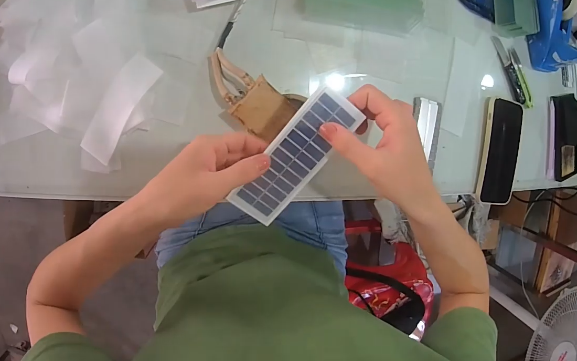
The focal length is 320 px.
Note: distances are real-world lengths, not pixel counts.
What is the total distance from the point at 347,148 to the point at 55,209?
1.260 metres

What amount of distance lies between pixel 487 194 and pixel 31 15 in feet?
2.222

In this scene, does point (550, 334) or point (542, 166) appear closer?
point (542, 166)

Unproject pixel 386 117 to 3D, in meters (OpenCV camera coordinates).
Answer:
(0.087, -0.054, 0.269)

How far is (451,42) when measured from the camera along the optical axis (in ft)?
1.243

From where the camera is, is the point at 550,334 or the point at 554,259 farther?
the point at 554,259

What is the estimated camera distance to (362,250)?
1303mm

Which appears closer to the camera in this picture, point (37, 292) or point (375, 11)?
point (37, 292)

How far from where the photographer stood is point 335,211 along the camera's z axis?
21.94 inches

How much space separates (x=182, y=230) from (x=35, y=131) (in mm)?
278

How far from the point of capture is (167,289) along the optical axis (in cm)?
45.2

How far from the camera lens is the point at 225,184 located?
258 mm

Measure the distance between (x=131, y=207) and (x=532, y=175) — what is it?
601 millimetres

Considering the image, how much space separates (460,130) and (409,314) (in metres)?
0.617

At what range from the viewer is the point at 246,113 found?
0.329 metres

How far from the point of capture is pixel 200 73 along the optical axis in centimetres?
34.7

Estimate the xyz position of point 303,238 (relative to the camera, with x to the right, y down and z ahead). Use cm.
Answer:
(2.4, 9.4, 51.6)

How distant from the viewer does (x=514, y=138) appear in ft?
1.372

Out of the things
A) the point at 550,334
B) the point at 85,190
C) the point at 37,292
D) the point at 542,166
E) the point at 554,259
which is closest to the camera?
the point at 37,292

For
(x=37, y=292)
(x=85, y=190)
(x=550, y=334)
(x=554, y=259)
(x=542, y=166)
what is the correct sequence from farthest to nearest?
(x=554, y=259) > (x=550, y=334) > (x=542, y=166) > (x=85, y=190) > (x=37, y=292)

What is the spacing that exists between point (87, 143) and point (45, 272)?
0.160 m

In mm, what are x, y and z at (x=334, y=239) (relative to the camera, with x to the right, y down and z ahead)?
(79, 101, 543)

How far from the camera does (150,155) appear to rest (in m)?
0.359
